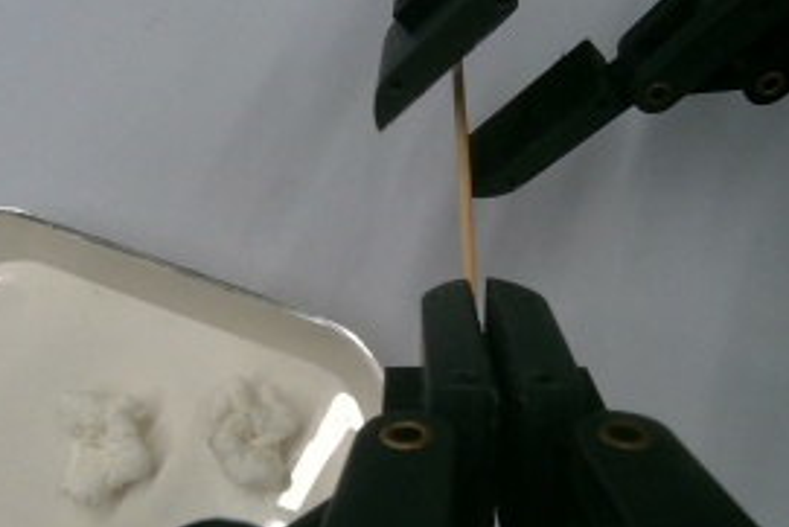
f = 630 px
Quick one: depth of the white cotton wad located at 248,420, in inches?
6.1 inches
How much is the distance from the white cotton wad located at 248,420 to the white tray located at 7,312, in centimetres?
8.5 centimetres
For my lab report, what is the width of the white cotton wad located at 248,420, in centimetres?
2.0 centimetres
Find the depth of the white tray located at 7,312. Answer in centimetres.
18.0 centimetres
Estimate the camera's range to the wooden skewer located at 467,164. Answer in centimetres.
15.4 centimetres
